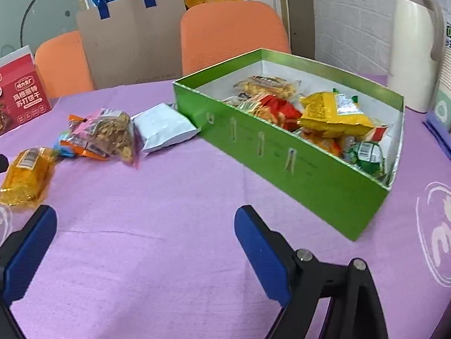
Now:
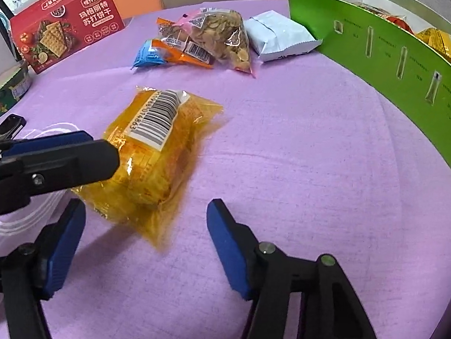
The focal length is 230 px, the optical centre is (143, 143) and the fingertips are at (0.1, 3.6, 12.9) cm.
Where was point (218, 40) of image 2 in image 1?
[108, 141]
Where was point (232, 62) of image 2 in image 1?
[120, 157]
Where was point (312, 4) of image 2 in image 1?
[191, 99]
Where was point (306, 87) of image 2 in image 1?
[176, 174]
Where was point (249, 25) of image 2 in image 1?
[138, 122]
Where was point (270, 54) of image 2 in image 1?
[150, 148]
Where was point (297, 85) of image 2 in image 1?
[170, 173]
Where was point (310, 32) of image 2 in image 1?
[191, 121]
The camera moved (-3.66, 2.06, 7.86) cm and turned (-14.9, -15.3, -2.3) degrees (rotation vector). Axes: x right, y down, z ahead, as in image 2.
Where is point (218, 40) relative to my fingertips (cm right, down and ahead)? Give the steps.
Match in image 1: (108, 141)
Lens distortion: too large to triangulate
Depth ≈ 18.5 cm
Right of the camera ≈ 6.8 cm
Down from the camera ≈ -9.3 cm
From the fingertips = (right, down, depth) - fingertips = (6.8, -9.3, 18.5) - (0.1, 3.6, 12.9) = (6.7, -12.9, 5.6) cm
Between the fingers? no
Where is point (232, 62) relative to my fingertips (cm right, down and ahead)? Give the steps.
Match in image 1: (120, 157)
Lens distortion: too large to triangulate
Depth ≈ 19.7 cm
Right of the camera ≈ 8.4 cm
Down from the camera ≈ -7.7 cm
From the fingertips = (right, down, depth) - fingertips = (8.4, -7.7, 19.7) - (0.1, 3.6, 12.9) = (8.3, -11.3, 6.8) cm
Between the fingers? no
